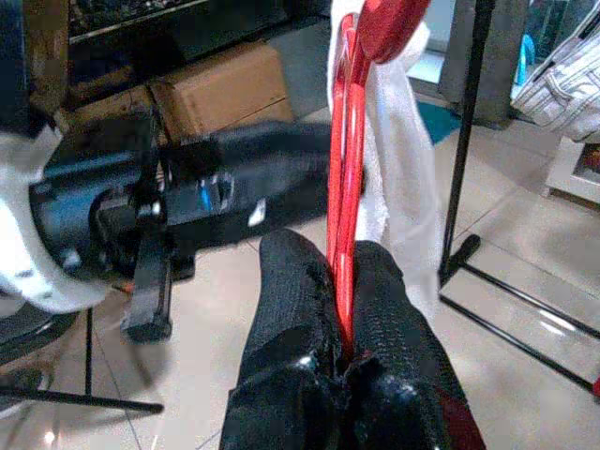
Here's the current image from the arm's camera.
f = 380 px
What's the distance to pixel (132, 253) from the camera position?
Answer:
approx. 5.3 in
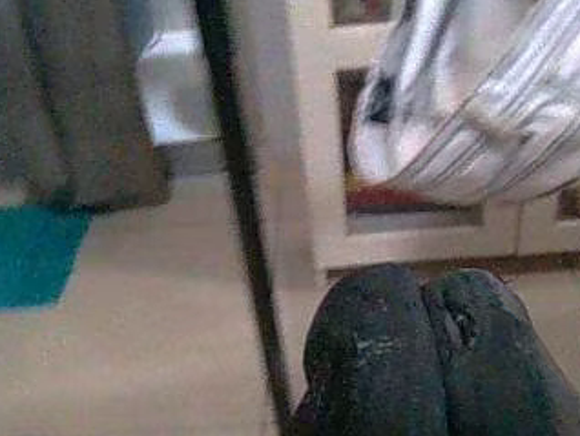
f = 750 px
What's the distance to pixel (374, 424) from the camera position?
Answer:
approx. 2.5 in
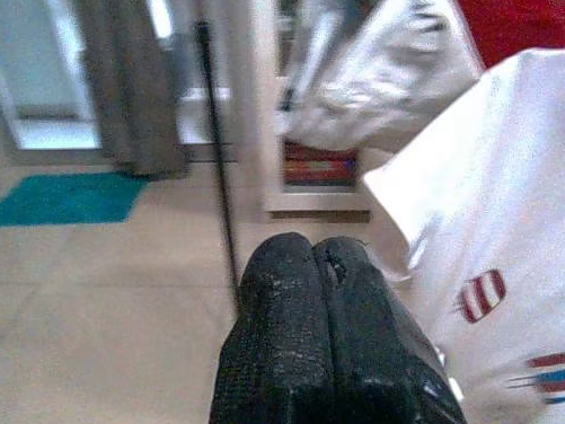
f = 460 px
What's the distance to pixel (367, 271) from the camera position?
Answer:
approx. 3.1 in
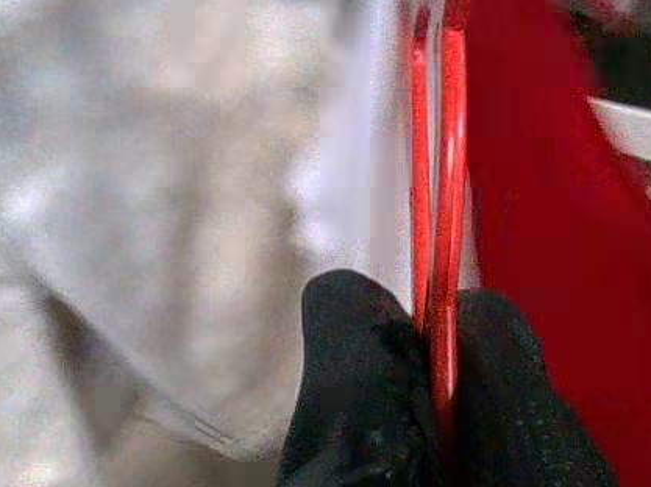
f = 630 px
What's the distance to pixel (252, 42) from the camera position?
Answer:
approx. 13.9 in
